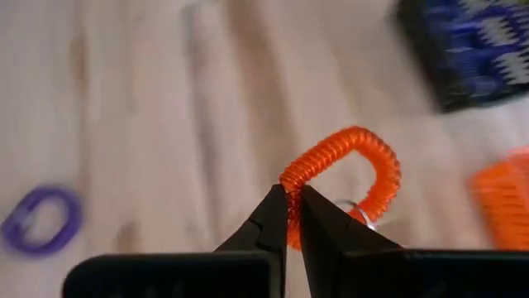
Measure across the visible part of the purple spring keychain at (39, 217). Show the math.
Real span ≈ 5.0 cm
Edge pixels: (20, 201), (68, 241)
Span in the image = √((68 − 20)² + (241 − 201)²) = 62 px
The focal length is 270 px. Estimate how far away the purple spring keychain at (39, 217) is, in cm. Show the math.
Depth = focal length × real span / span in the image = 270 × 5.0 / 62 = 21.8 cm
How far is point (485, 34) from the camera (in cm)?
27.4
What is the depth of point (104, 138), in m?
0.23
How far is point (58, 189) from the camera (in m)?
0.21
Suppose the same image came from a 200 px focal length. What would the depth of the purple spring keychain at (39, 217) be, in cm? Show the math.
Depth = focal length × real span / span in the image = 200 × 5.0 / 62 = 16.1 cm
